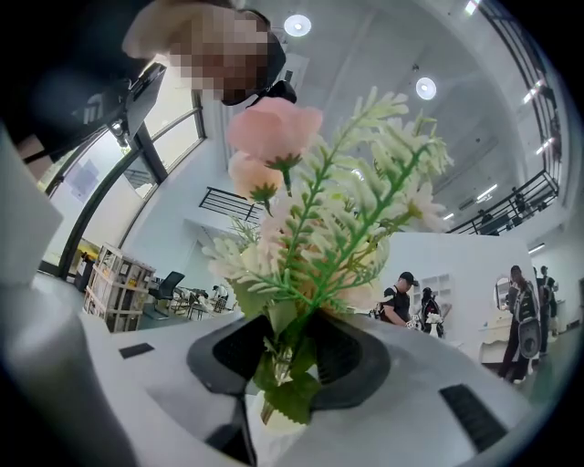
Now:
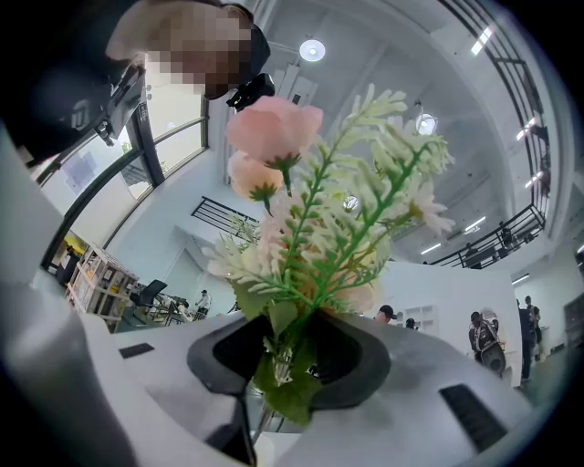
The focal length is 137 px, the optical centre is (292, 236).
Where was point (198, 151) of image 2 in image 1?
[197, 143]
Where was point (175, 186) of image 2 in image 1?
[179, 180]
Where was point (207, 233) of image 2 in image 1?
[218, 222]
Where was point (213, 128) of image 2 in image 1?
[208, 117]
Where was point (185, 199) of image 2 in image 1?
[191, 191]
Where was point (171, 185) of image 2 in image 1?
[174, 180]
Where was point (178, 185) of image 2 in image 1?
[181, 179]
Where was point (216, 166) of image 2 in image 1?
[217, 155]
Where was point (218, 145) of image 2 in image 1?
[216, 133]
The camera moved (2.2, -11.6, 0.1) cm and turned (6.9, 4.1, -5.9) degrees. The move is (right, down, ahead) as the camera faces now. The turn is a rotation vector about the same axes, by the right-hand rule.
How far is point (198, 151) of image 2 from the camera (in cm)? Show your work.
In image 1: (197, 143)
Lens distortion: too large to triangulate
Depth: about 300.2 cm
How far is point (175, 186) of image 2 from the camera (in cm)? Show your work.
In image 1: (179, 180)
Lens distortion: too large to triangulate
Depth: about 253.0 cm
